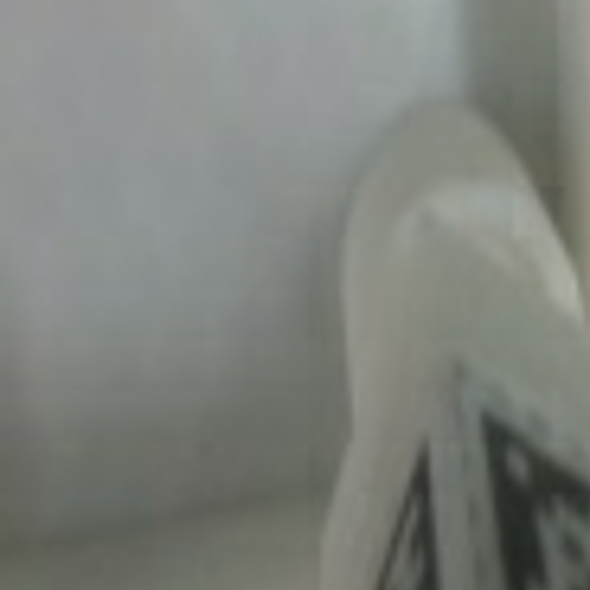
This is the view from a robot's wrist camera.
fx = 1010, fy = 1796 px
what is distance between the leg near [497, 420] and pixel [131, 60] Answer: About 7.5 cm.
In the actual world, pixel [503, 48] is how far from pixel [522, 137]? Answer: About 0.9 cm.
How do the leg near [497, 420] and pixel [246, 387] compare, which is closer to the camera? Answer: The leg near [497, 420].
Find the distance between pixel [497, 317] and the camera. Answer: About 11.5 cm.
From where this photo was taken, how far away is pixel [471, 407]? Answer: About 10.2 cm.
